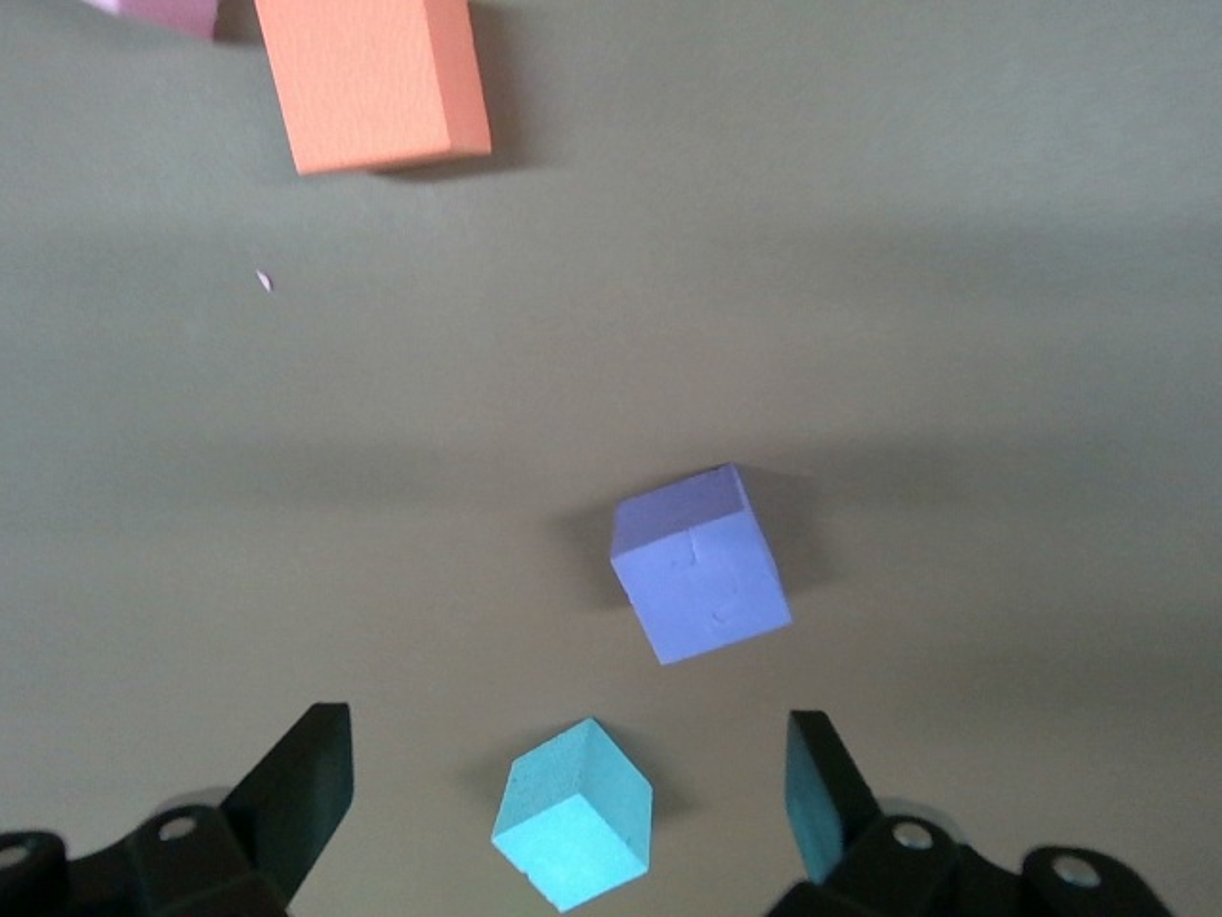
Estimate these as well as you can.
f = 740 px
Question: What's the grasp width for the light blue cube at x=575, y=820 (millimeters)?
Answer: 80 mm

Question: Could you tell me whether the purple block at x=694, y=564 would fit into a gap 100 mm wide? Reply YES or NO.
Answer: YES

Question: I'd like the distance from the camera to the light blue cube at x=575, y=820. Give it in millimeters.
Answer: 369 mm

